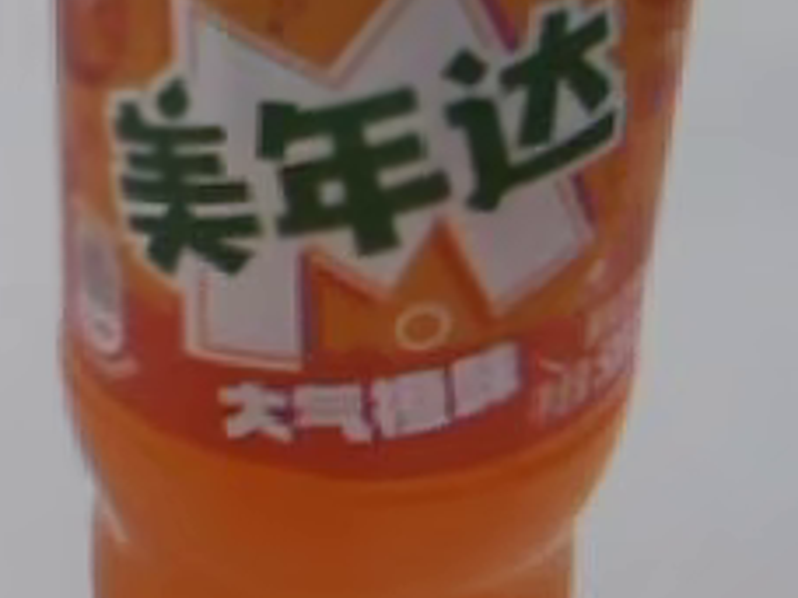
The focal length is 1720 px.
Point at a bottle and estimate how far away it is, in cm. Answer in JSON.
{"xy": [358, 578], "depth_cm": 16.6}
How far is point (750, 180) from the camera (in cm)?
40.8
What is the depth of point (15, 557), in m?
0.296
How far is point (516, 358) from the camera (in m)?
0.154
